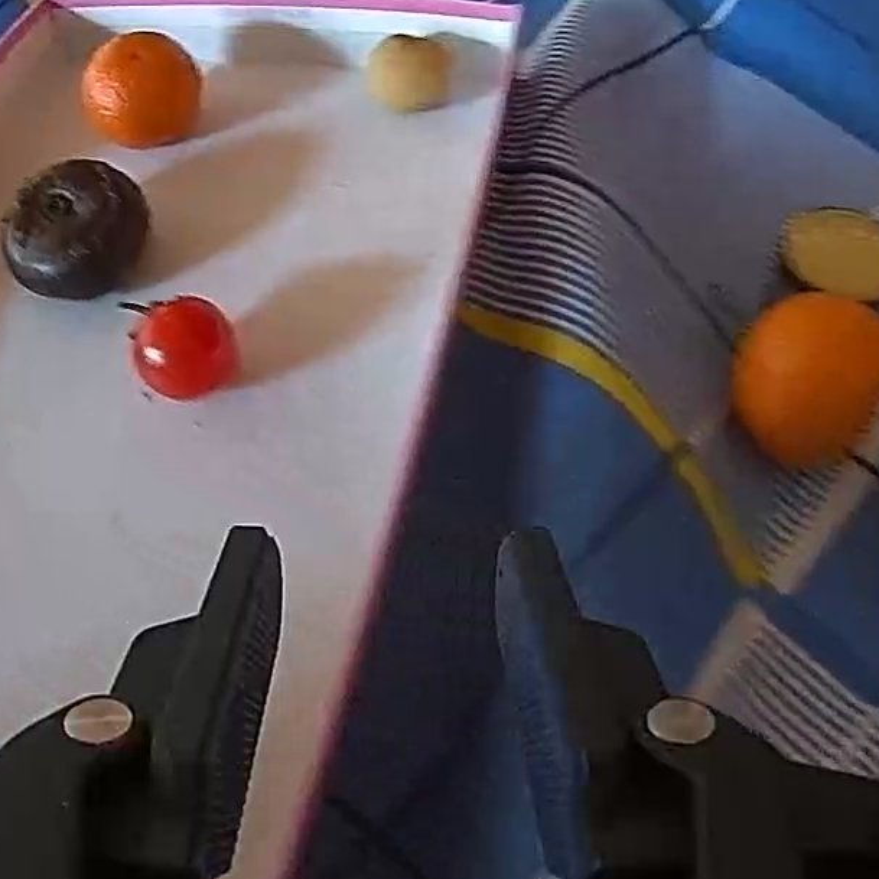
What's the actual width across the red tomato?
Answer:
26 mm
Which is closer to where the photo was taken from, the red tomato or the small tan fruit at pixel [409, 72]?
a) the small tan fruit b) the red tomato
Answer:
b) the red tomato
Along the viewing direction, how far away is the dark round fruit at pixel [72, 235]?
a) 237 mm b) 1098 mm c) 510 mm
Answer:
a) 237 mm
